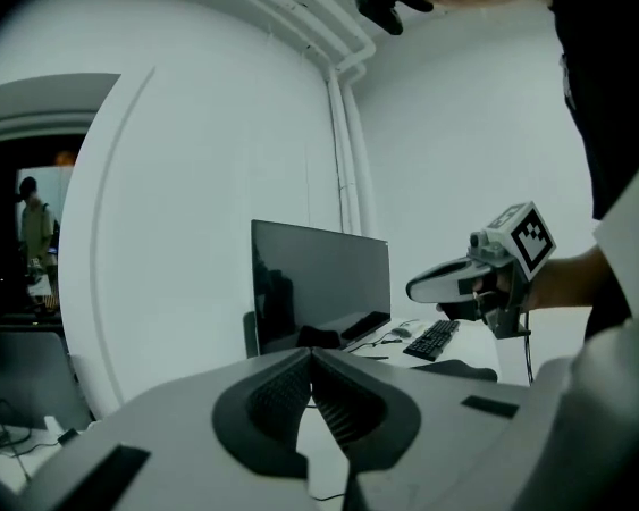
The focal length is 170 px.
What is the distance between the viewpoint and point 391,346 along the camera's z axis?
67.0cm

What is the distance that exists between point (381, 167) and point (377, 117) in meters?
0.447

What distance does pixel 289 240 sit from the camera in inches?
15.40

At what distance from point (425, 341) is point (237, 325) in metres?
0.746

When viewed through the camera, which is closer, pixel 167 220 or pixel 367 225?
pixel 167 220

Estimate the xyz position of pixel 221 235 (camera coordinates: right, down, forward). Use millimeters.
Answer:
(-294, -63, 471)

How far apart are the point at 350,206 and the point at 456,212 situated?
622mm

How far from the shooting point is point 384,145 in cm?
109.6

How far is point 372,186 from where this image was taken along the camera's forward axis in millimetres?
1151

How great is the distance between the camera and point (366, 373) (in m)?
0.068

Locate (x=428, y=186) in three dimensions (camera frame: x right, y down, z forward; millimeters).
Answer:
(666, -423, 931)

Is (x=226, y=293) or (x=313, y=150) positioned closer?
(x=226, y=293)

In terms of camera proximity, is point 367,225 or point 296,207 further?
point 367,225

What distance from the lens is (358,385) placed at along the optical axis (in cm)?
6.2

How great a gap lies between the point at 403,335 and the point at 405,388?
86.2cm

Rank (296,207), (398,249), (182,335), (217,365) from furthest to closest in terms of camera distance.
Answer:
(398,249), (296,207), (217,365), (182,335)

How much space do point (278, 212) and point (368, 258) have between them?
1.242ft

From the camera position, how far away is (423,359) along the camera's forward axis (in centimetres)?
53.4

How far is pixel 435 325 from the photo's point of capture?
78.3 centimetres

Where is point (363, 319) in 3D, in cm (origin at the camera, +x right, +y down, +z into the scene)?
(15.9, 22.5, 57.4)

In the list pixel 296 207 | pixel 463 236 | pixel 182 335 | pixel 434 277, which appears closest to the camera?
pixel 434 277

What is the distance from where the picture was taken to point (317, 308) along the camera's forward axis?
430 millimetres

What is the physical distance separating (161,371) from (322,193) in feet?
3.083
